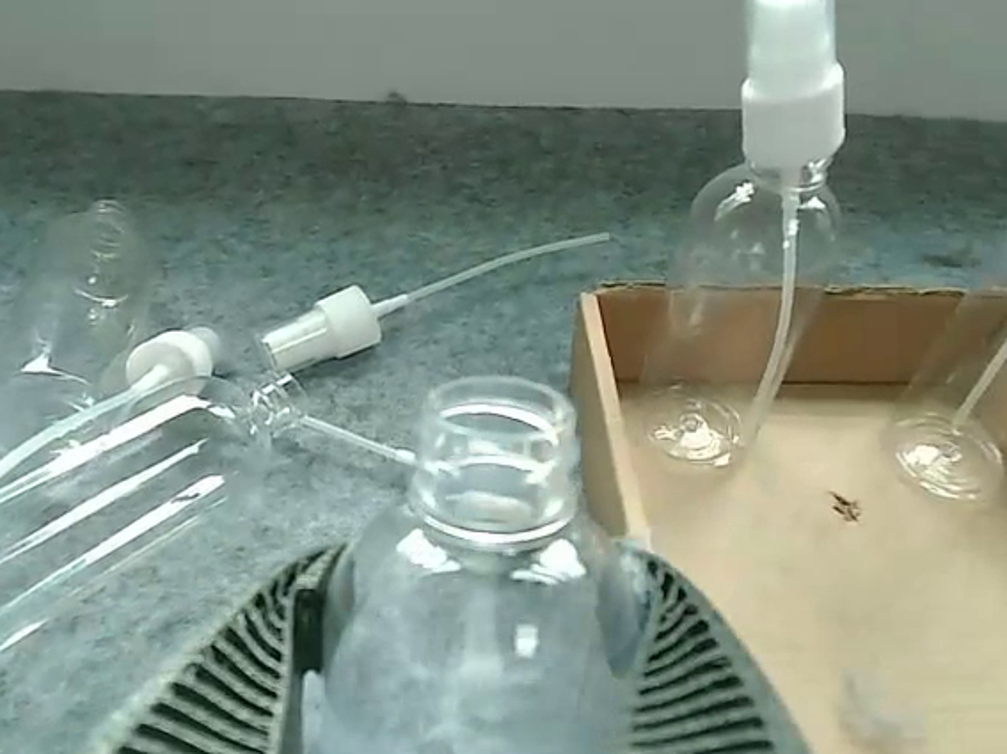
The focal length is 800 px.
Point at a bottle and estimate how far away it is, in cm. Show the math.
Position in the image: (764, 220)
Edges: (693, 206), (835, 246)
Apparent span = √((835 − 693)² + (246 − 206)²) = 148 px
True span ≈ 3.9 cm
Depth = focal length × true span / apparent span = 800 × 3.9 / 148 = 21.1 cm
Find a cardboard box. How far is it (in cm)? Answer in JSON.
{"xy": [871, 616], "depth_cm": 23.5}
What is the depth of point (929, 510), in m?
0.262
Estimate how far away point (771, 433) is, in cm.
28.2
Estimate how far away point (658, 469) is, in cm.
26.9
